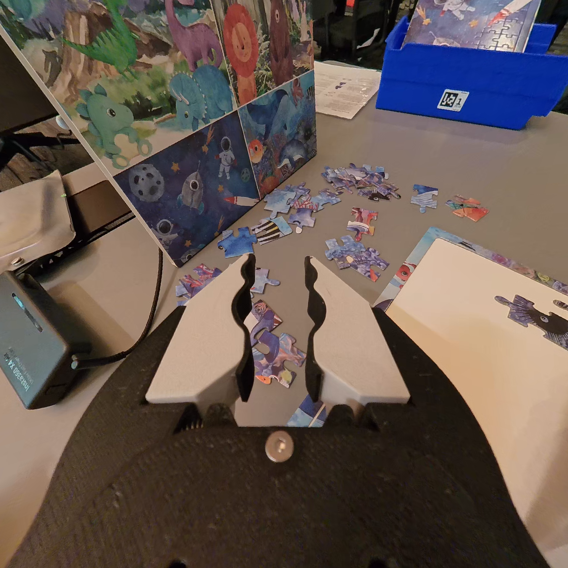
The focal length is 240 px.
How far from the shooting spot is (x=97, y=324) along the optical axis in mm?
238

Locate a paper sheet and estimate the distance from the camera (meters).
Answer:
[344, 89], 0.554 meters

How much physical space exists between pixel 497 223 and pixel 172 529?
0.415 m

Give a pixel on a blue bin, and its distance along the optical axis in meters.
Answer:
(467, 80), 0.409 meters

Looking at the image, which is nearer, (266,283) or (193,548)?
(193,548)

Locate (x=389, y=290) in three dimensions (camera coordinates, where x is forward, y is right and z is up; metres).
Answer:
(0.255, 0.113, -0.007)

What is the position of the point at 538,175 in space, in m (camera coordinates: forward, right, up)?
(0.363, 0.387, 0.164)

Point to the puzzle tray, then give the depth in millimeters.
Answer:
[436, 307], 242 millimeters

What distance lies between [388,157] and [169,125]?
340 millimetres

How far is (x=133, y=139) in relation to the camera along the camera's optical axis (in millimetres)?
193

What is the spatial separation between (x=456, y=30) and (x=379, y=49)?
270.9 cm

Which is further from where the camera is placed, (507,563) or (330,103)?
(330,103)

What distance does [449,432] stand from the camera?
56 mm

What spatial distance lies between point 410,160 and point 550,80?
0.234 meters

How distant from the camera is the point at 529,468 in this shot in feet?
0.559

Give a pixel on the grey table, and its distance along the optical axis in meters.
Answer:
(461,159), 0.390 meters

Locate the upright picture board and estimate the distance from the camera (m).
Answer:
(190, 123), 0.223 m

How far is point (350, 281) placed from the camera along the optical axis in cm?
26.2

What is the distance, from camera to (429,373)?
7.0 cm

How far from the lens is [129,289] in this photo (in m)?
0.261

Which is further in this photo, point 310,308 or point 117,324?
point 117,324

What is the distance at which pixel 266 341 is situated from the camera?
0.226m
